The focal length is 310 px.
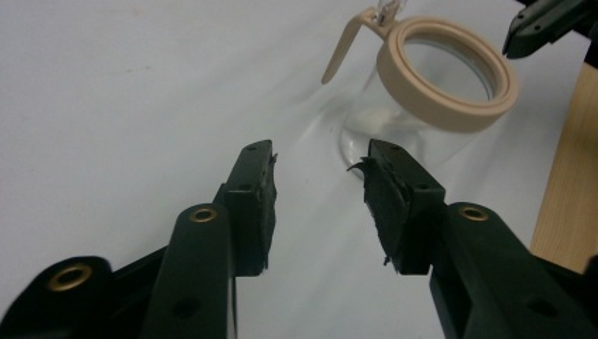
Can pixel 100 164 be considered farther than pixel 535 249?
No

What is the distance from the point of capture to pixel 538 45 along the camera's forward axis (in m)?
0.192

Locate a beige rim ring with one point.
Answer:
[447,78]

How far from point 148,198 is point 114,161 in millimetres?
35

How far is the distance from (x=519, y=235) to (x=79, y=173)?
318mm

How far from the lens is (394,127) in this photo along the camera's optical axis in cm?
18.5

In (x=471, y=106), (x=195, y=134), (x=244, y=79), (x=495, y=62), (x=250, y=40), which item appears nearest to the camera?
(x=471, y=106)

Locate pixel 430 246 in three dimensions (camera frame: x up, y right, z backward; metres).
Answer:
(-0.020, 0.034, -0.080)

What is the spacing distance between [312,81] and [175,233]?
230 millimetres

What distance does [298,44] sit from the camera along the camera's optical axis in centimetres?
29.6

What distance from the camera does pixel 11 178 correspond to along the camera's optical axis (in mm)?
179

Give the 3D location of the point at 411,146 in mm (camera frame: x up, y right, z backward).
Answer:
(15, 69, -189)

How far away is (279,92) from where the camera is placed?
0.852 ft

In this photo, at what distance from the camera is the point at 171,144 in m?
0.213

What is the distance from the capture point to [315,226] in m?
0.206

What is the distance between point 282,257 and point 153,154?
0.111 metres

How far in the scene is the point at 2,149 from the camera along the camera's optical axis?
0.612 feet
